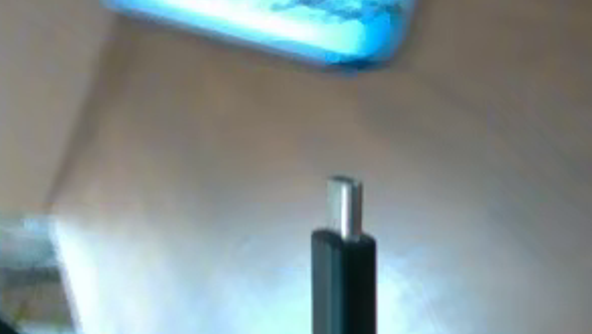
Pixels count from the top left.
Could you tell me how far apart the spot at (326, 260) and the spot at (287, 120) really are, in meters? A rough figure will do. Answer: 0.36
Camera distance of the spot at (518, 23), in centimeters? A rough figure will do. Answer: 30
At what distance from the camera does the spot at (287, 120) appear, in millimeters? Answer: 446
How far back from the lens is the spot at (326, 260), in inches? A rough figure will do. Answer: 4
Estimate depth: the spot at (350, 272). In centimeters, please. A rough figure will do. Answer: 9
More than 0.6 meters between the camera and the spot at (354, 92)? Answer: no
